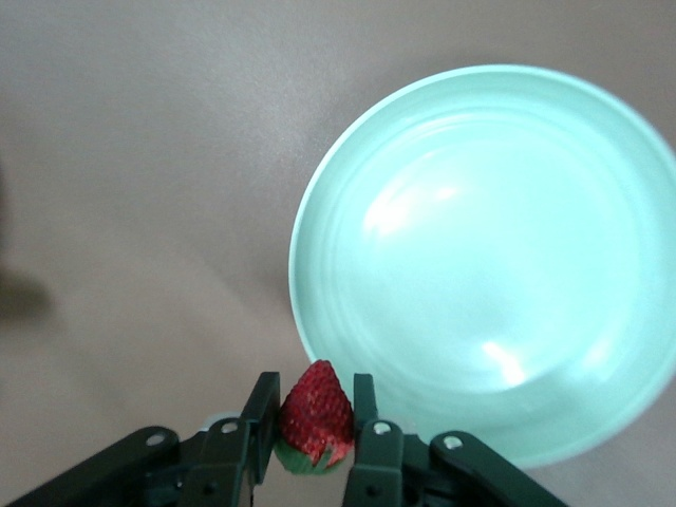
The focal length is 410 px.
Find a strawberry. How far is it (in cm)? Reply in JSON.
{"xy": [315, 419], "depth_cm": 14.3}
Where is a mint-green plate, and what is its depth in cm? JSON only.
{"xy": [484, 238], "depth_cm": 22.0}
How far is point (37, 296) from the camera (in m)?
0.244
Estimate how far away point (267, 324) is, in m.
0.236
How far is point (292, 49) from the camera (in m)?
0.224
